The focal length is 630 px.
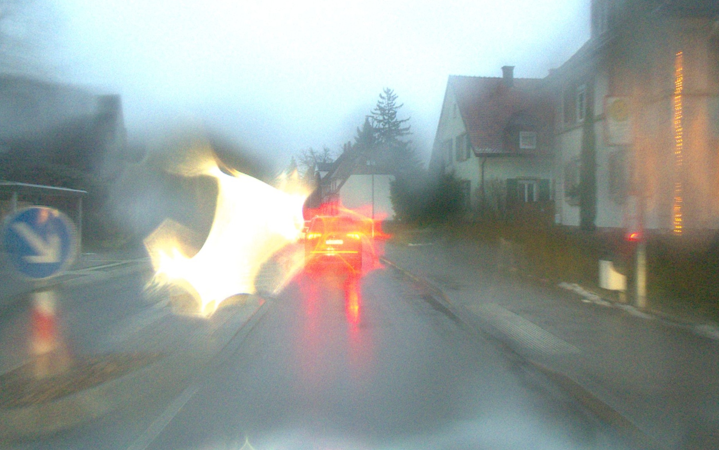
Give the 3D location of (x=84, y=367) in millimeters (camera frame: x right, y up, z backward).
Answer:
(-2530, -1250, -5836)

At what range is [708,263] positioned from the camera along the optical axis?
806 cm

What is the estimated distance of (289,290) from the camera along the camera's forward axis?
13.6m

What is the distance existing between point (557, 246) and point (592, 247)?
5.78 ft

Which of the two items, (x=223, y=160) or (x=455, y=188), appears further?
(x=455, y=188)

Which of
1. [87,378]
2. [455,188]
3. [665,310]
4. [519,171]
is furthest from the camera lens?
[519,171]

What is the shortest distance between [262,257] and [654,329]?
268 inches

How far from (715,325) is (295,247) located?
490 inches

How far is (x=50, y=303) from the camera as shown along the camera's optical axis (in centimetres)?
532

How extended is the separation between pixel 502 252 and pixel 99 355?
1395 centimetres

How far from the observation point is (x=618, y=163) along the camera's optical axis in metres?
20.2

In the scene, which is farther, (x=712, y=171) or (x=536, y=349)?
(x=712, y=171)

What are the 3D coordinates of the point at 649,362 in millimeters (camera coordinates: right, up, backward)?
(2967, -1335, -6397)

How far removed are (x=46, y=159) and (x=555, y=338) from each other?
3599 centimetres

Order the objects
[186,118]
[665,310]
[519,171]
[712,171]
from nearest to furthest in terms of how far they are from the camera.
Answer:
[665,310] → [186,118] → [712,171] → [519,171]

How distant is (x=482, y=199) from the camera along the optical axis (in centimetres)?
3658

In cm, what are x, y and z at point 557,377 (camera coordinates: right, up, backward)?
(194, -142, -613)

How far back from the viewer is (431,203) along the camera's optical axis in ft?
111

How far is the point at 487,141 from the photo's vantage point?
3685 cm

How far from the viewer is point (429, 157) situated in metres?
40.8

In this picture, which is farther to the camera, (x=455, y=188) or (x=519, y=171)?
(x=519, y=171)

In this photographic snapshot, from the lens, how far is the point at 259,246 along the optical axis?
12.0m

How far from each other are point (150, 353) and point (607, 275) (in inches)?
297
